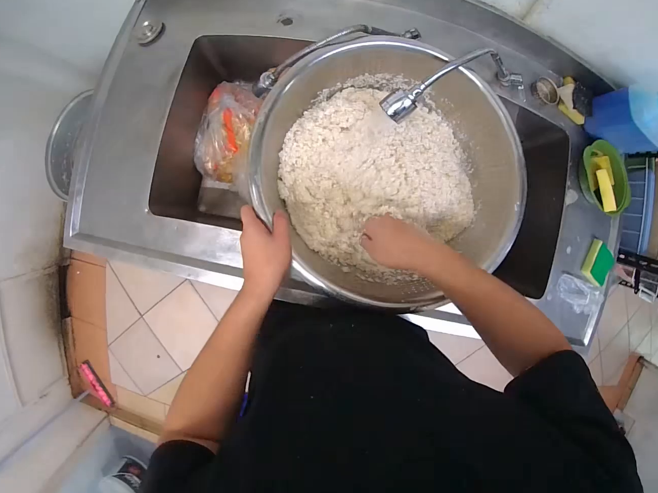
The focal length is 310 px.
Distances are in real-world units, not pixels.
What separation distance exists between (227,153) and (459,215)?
1.987ft

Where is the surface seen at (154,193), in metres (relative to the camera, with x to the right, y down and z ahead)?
(-0.408, -0.134, 0.644)

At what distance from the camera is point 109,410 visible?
1.552 meters

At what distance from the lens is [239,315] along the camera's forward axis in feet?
1.297

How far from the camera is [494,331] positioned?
372 mm

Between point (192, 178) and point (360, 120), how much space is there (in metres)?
0.537

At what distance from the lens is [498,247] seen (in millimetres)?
484

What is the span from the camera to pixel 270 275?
16.79 inches

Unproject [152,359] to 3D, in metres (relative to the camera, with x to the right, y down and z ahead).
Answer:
(-1.053, 0.653, 1.549)

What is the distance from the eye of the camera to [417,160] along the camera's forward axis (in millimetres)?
528

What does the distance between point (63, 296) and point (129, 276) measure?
25.68 inches

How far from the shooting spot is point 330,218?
57.7cm

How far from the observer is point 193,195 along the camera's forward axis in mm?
849

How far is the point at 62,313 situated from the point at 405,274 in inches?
86.24

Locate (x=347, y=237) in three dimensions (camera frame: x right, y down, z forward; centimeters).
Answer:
(3.6, -1.8, 59.8)

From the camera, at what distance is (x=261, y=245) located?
1.449 feet

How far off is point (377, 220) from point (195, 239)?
395 millimetres

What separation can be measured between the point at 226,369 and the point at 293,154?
370mm
